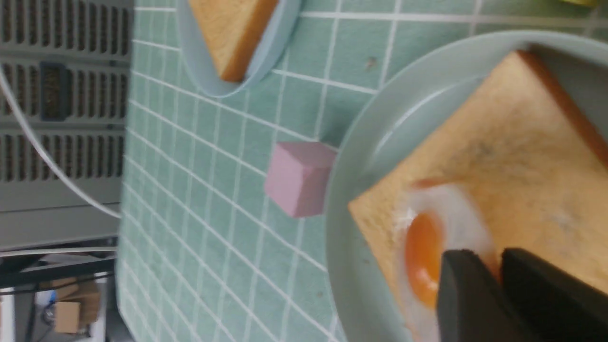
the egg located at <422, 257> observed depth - 7 inches.
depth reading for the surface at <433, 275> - 7 inches.
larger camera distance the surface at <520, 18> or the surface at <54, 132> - The surface at <54, 132>.
